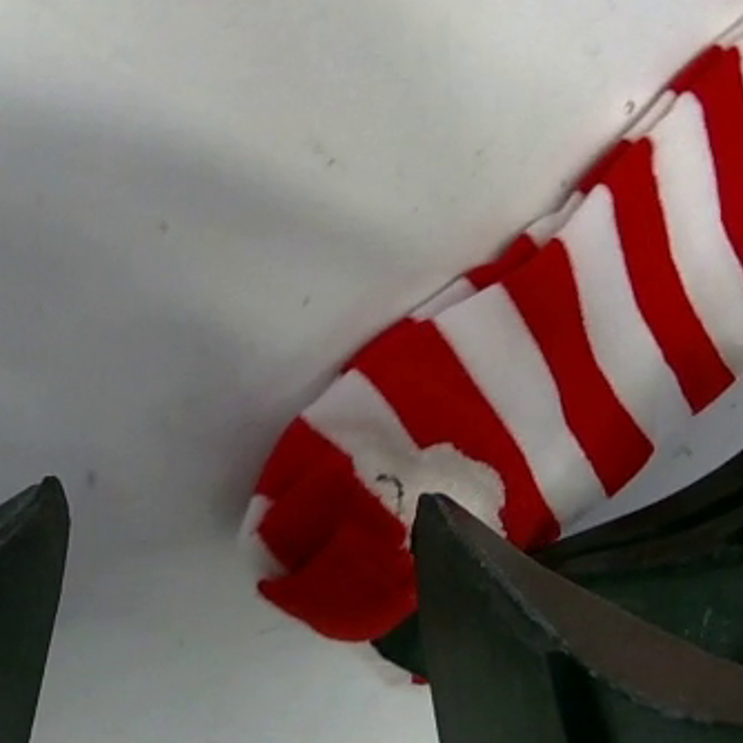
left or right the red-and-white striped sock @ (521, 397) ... Right.
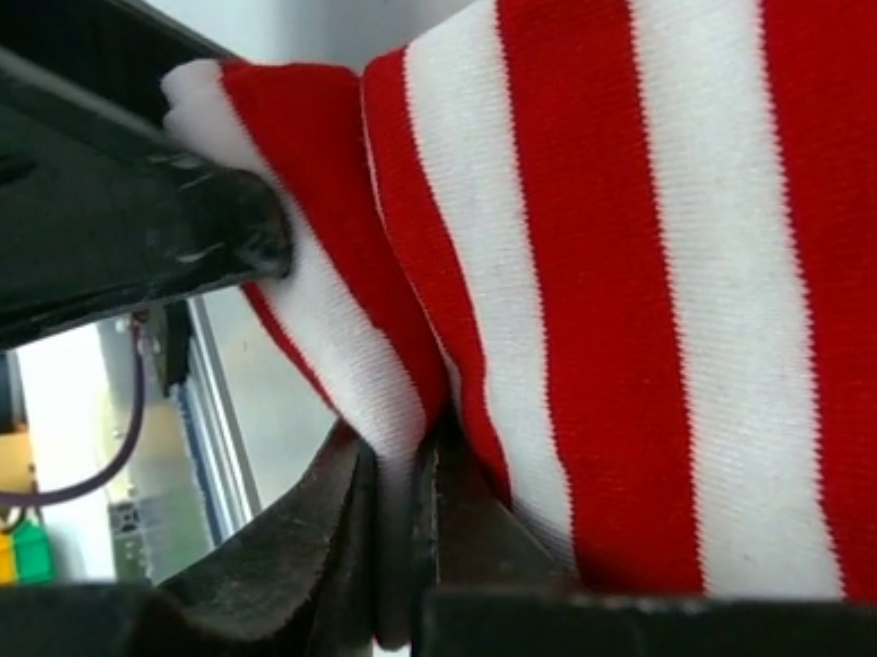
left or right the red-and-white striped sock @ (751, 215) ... Right.
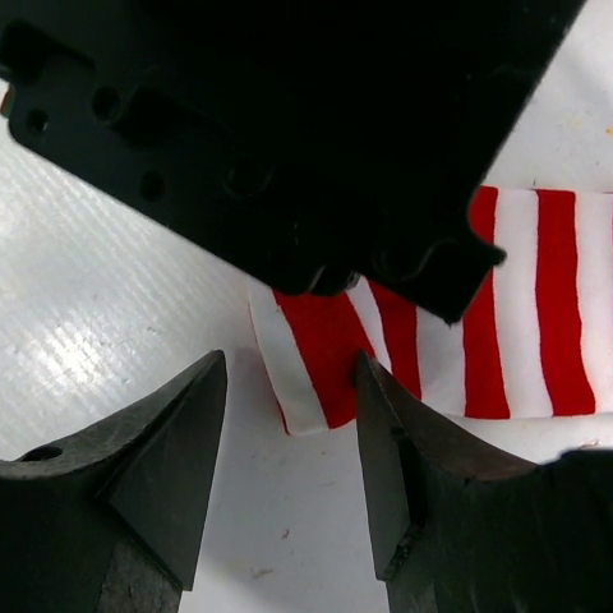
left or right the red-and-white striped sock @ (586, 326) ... Right.
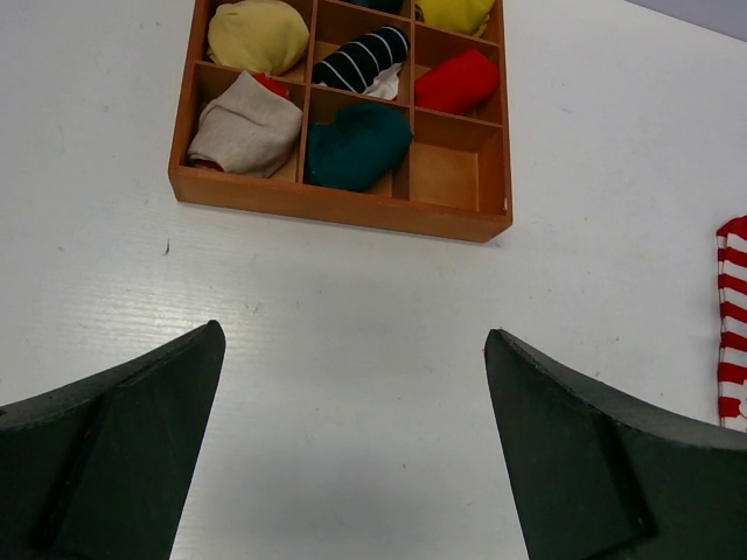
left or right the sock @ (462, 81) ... Right.
